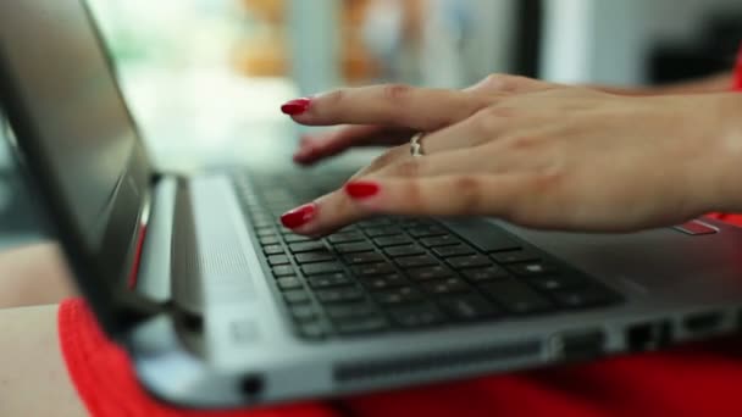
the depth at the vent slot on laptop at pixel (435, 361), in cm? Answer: approx. 32 cm
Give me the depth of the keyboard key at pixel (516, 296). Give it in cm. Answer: approx. 35 cm
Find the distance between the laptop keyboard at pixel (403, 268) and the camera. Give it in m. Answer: approx. 0.39 m
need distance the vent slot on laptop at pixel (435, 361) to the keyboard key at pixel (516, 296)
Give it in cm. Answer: approx. 4 cm
